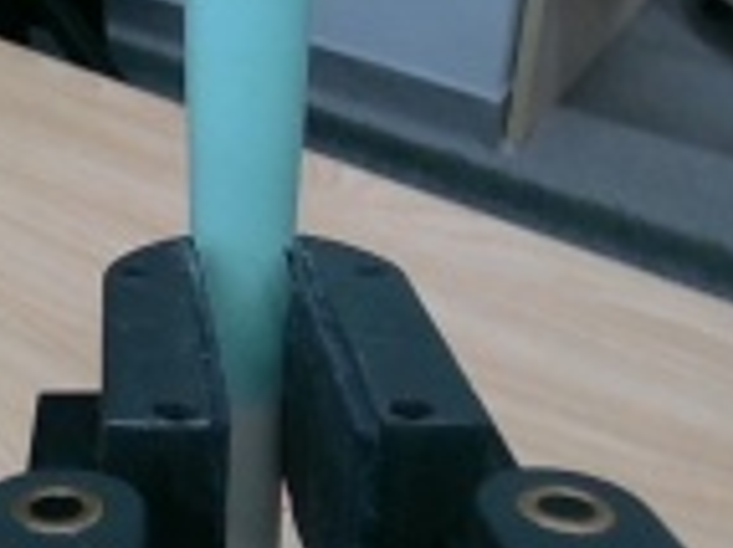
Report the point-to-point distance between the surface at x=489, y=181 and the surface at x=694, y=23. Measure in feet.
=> Somewhere around 2.0 ft.
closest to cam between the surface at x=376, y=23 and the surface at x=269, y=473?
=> The surface at x=269, y=473 is closer to the camera.
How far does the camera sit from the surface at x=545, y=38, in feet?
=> About 5.3 ft from the camera.
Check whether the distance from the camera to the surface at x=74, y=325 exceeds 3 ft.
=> no
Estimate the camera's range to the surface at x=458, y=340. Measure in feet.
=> Maybe 1.6 ft.
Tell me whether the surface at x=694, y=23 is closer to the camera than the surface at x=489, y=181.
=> no
